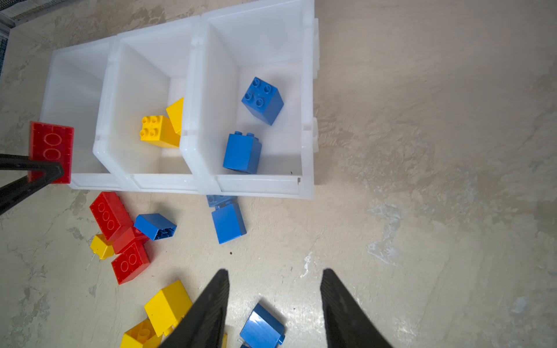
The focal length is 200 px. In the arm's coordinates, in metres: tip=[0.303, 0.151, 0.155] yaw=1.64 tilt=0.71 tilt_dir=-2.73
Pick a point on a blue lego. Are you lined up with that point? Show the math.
Blue lego: at (242, 154)
Where the gripper would land if it went straight down: (307, 241)
Gap right in the picture ≈ -0.066 m
Gap up in the picture ≈ 0.092 m
Picture right, in the arm's axes = (cos(yaw), sin(yaw)) = (cos(1.64), sin(1.64)) = (-0.069, 0.998)
Picture up, in the arm's axes = (-sin(yaw), cos(yaw)) = (-0.998, -0.069)
Move = gap right × picture right + gap up × picture up = -0.066 × (-0.069, 0.998) + 0.092 × (-0.998, -0.069) = (-0.087, -0.072) m
Goal = tip + move = (0.303, 0.151) + (-0.087, -0.072) = (0.216, 0.079) m
Length of the move = √((-0.087)² + (-0.072)²) = 0.113 m
Lined up (within 0.02 m)? 0.113 ≥ 0.02, so no
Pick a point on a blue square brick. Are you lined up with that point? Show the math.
Blue square brick: at (153, 225)
Where the gripper would land if it went straight down: (307, 241)
Gap right in the picture ≈ -0.192 m
Gap up in the picture ≈ 0.015 m
Picture right, in the arm's axes = (cos(yaw), sin(yaw)) = (cos(1.64), sin(1.64)) = (-0.069, 0.998)
Picture up, in the arm's axes = (-sin(yaw), cos(yaw)) = (-0.998, -0.069)
Move = gap right × picture right + gap up × picture up = -0.192 × (-0.069, 0.998) + 0.015 × (-0.998, -0.069) = (-0.002, -0.193) m
Goal = tip + move = (0.303, 0.151) + (-0.002, -0.193) = (0.301, -0.042) m
Length of the move = √((-0.002)² + (-0.193)²) = 0.193 m
Lined up (within 0.02 m)? 0.193 ≥ 0.02, so no
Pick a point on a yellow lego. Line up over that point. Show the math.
Yellow lego: at (169, 306)
Where the gripper would land if it went straight down: (307, 241)
Gap right in the picture ≈ -0.161 m
Gap up in the picture ≈ -0.071 m
Picture right, in the arm's axes = (cos(yaw), sin(yaw)) = (cos(1.64), sin(1.64)) = (-0.069, 0.998)
Picture up, in the arm's axes = (-sin(yaw), cos(yaw)) = (-0.998, -0.069)
Move = gap right × picture right + gap up × picture up = -0.161 × (-0.069, 0.998) + (-0.071) × (-0.998, -0.069) = (0.082, -0.156) m
Goal = tip + move = (0.303, 0.151) + (0.082, -0.156) = (0.385, -0.005) m
Length of the move = √(0.082² + (-0.156)²) = 0.176 m
Lined up already (within 0.02 m)? 0.176 ≥ 0.02, so no
